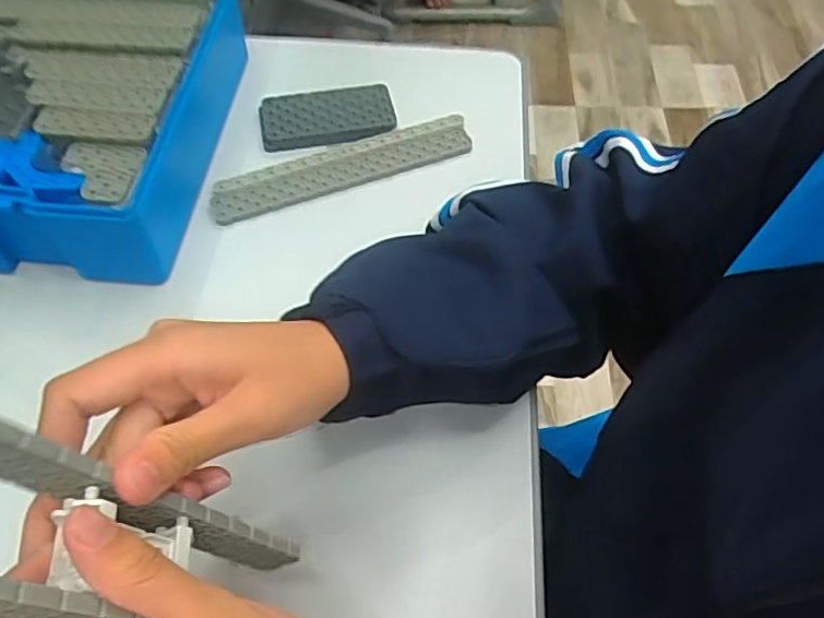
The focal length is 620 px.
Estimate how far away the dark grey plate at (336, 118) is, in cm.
47.8
